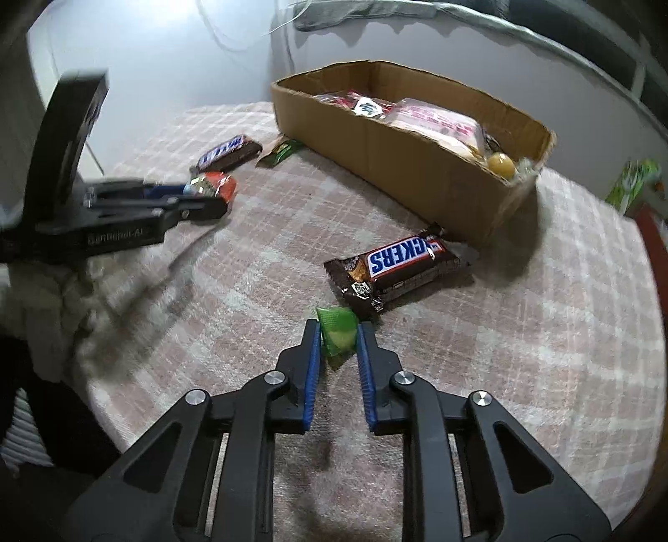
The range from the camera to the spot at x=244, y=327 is 14 centimeters.
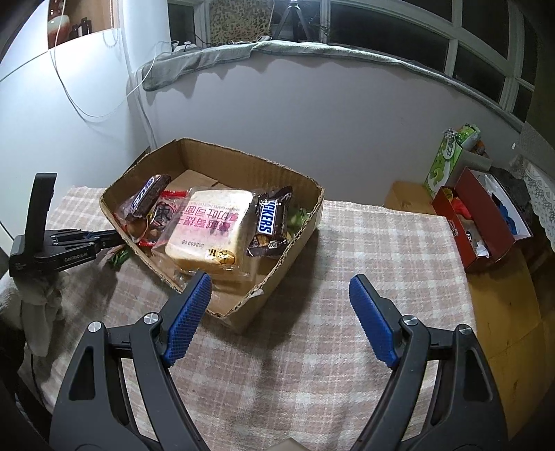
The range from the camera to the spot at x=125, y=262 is 22 centimeters.
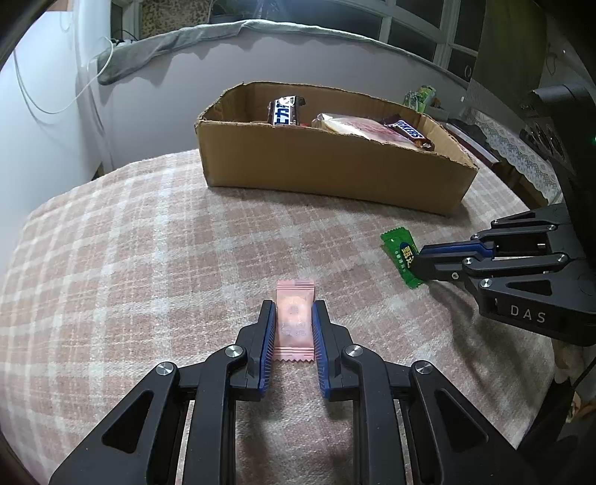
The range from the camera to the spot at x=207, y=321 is 12 centimeters.
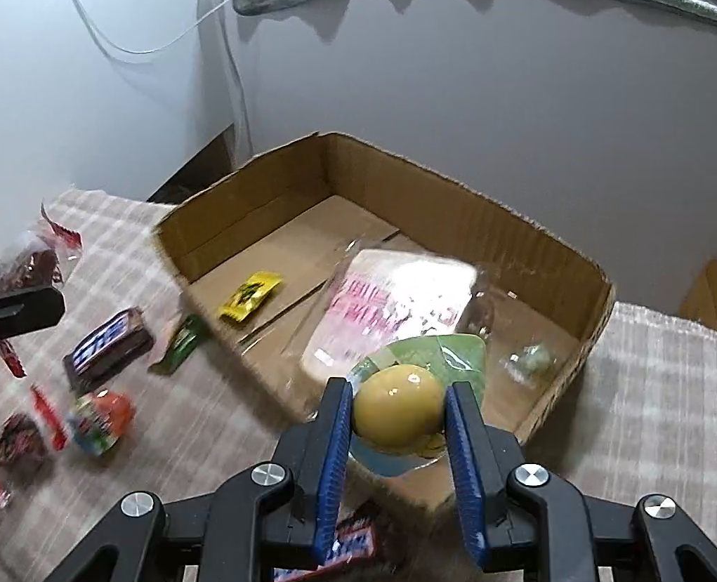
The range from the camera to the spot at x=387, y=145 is 72 centimeters.
